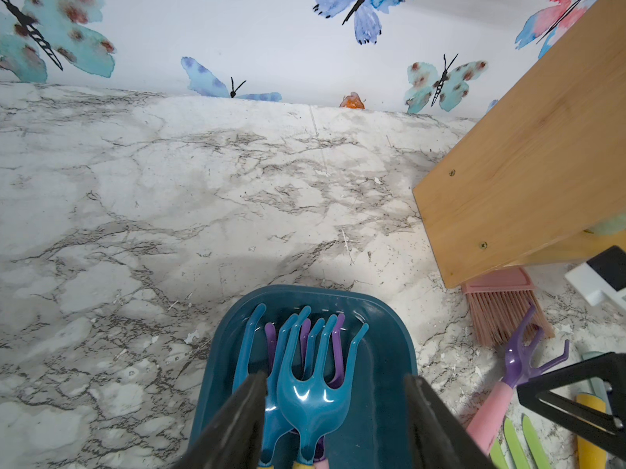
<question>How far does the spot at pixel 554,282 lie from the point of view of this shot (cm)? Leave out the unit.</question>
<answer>37.4</answer>
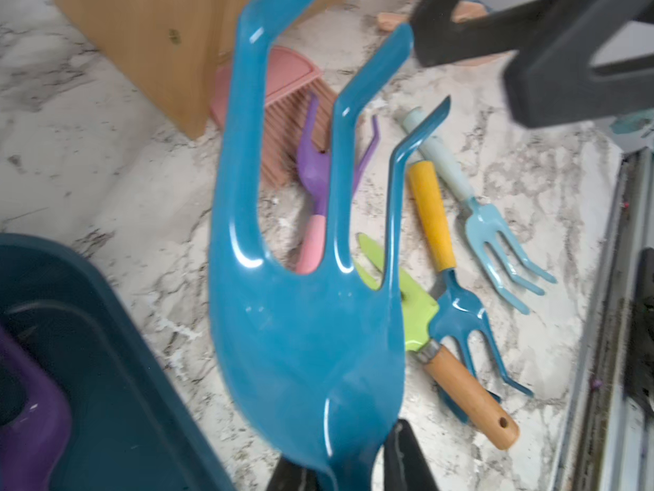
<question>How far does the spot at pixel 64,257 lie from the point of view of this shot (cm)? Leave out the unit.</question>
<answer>17.5</answer>
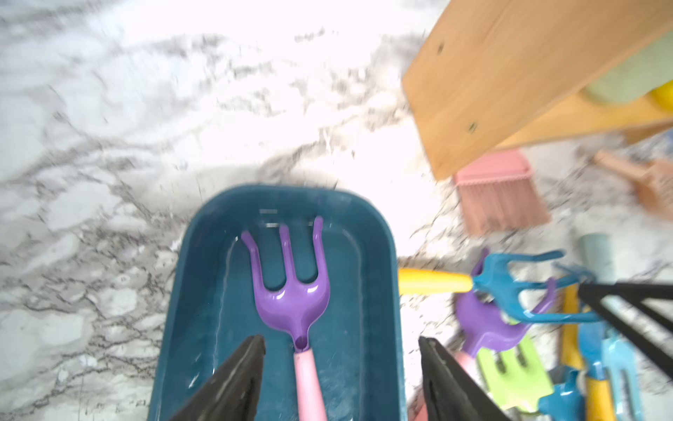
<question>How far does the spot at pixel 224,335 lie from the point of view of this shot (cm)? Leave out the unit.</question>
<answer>21.4</answer>
